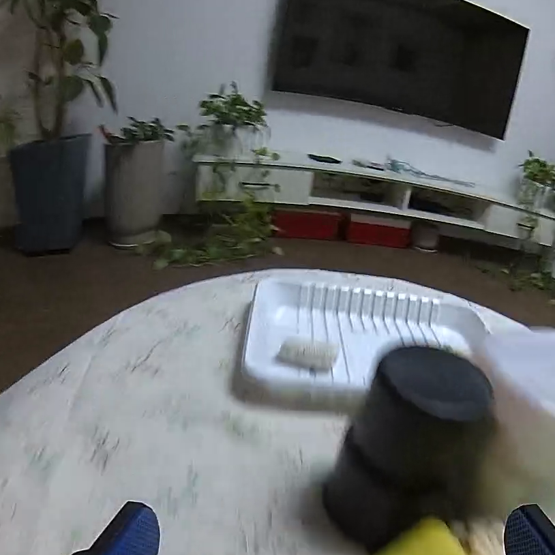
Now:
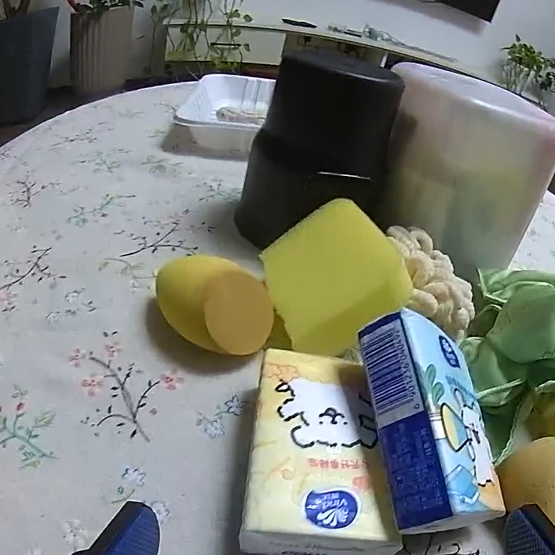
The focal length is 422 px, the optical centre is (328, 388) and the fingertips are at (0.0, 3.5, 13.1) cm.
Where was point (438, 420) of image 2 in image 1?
out of view
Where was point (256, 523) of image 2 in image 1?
out of view
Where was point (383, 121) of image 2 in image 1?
[471, 442]
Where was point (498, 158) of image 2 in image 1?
out of view
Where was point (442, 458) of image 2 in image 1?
out of view
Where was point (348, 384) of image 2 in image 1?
out of view
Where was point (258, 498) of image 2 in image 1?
out of view
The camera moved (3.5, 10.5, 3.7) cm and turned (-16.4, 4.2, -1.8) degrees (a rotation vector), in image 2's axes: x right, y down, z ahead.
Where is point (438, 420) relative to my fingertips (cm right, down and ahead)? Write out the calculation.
Same point in image 1: out of view, so can't triangulate
Estimated depth ~ 12.5 cm
Right of the camera = (x - centre x) * depth / focal length = (438 - 328) * 12.5 / 422 = 3.3 cm
Down from the camera = (y - centre y) * depth / focal length = (420 - 388) * 12.5 / 422 = 0.9 cm
From the fingertips = (right, down, depth) - fingertips = (3.3, 0.9, 12.5) - (0.0, 3.5, 13.1) = (3.3, -2.6, -0.6) cm
Between the fingers? no
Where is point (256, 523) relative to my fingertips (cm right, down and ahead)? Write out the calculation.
Same point in image 1: out of view, so can't triangulate
Estimated depth ~ 11.9 cm
Right of the camera ~ -2.2 cm
Down from the camera ~ 4.0 cm
From the fingertips = (right, down, depth) - fingertips = (-2.2, 4.0, 11.9) - (0.0, 3.5, 13.1) = (-2.2, 0.5, -1.2) cm
Between the fingers? maybe
